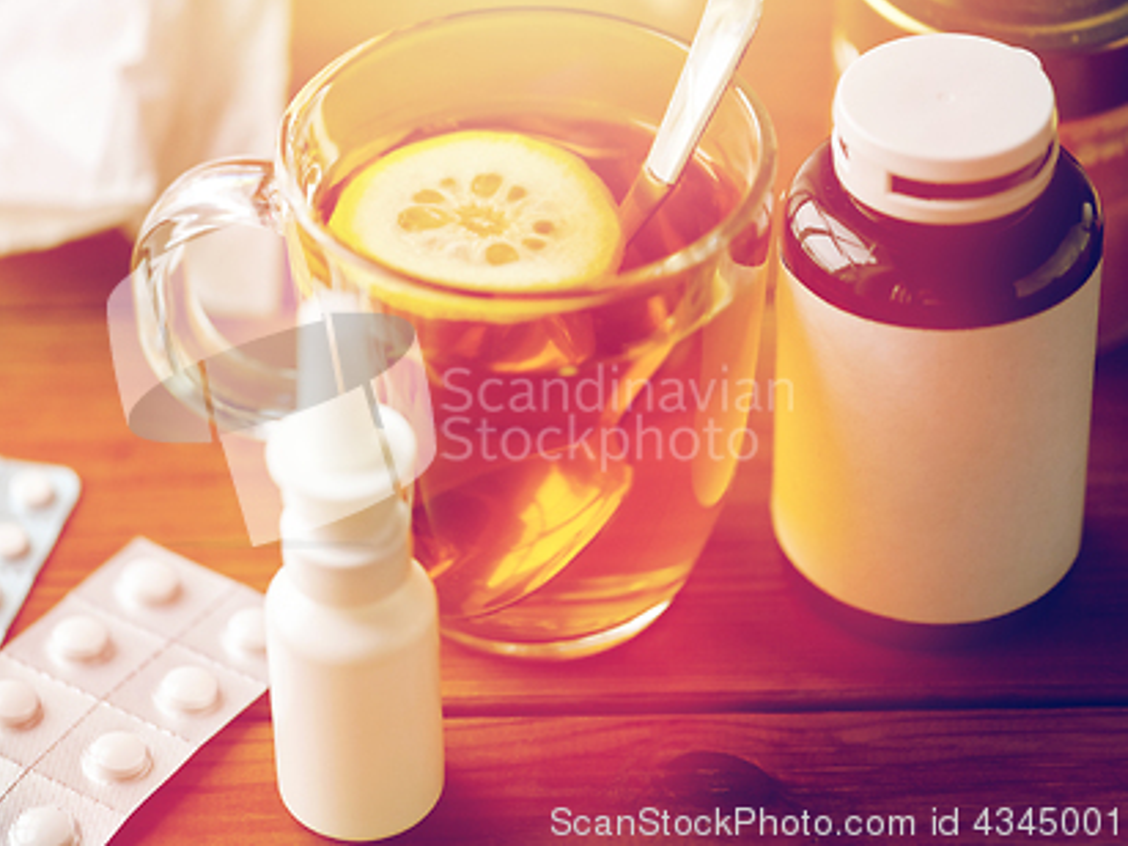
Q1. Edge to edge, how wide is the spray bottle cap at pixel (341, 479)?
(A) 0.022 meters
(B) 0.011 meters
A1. (A)

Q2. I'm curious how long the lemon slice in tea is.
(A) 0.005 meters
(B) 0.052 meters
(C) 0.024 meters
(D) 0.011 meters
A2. (B)

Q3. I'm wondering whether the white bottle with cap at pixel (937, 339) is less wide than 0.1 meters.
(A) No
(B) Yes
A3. (B)

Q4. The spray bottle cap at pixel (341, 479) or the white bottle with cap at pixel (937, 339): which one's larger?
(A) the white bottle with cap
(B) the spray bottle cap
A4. (A)

